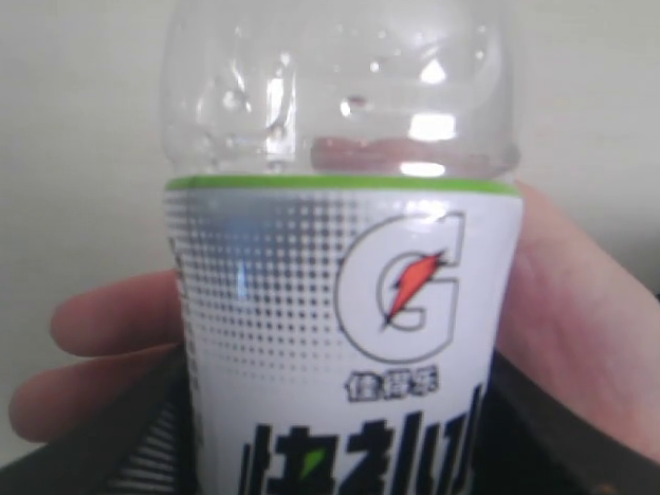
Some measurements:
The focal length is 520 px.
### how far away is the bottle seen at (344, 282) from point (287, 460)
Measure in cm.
2.8

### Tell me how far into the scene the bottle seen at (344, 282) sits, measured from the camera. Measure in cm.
7.1

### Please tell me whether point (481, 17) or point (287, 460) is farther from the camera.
point (481, 17)

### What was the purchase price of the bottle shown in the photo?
It cannot be determined.

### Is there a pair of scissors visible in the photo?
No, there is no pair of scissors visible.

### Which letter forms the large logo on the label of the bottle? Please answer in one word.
G

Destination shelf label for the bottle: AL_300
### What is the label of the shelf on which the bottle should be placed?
AL_300

